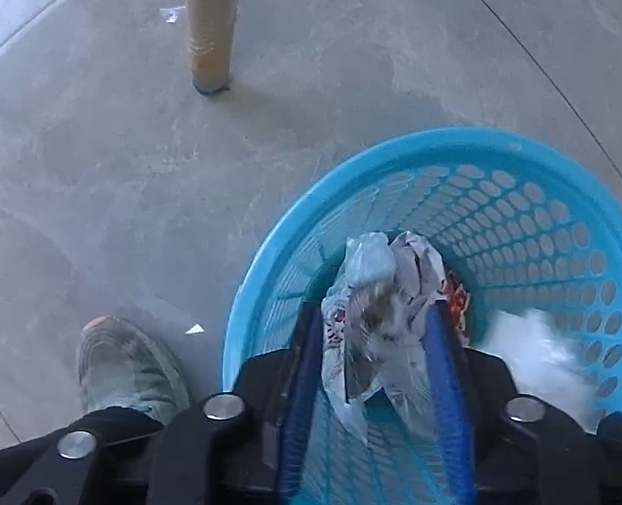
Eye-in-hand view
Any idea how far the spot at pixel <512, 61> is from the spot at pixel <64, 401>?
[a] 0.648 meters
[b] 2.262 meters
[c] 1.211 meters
a
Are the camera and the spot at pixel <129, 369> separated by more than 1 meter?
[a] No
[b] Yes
a
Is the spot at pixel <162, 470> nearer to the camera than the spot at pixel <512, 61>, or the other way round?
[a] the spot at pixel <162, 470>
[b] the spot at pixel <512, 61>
a
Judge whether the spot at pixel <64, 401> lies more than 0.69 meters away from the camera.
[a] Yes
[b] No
b
